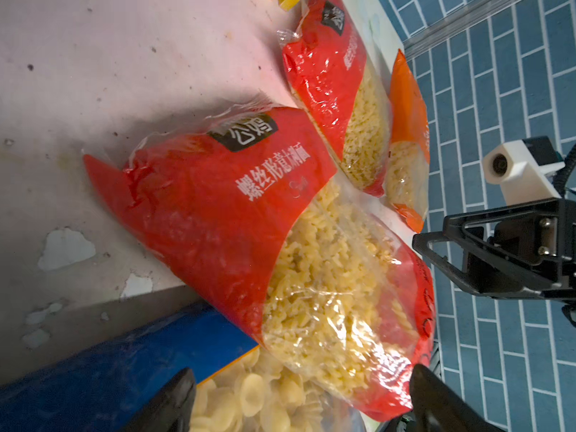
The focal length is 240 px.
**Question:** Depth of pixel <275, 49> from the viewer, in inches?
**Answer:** About 10.1 inches.

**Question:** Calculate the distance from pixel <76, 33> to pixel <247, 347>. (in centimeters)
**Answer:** About 18.2 centimeters, straight-line.

